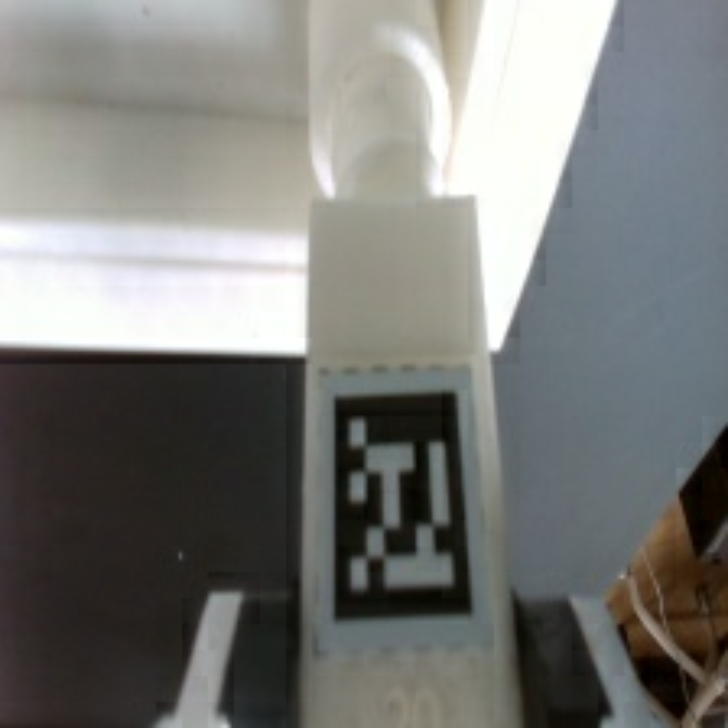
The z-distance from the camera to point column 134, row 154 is 133 mm.
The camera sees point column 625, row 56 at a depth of 152 mm.
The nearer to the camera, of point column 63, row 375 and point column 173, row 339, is point column 173, row 339.
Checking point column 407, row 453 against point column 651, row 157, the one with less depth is point column 407, row 453.
